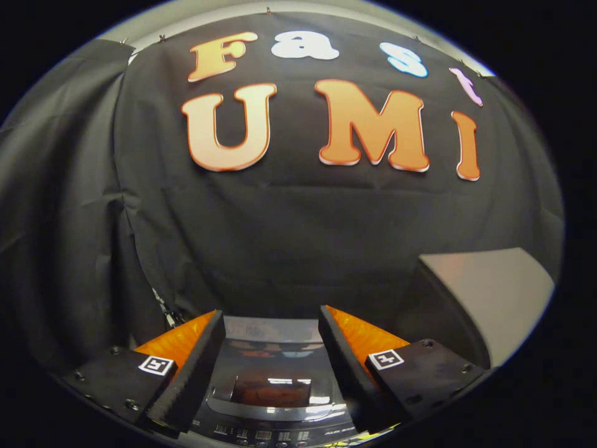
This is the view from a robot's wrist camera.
[INFO] pixel column 194, row 125 depth (meters): 0.51
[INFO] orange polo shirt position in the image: not in frame
[INFO] pixel column 176, row 143 camera depth (meters): 0.53
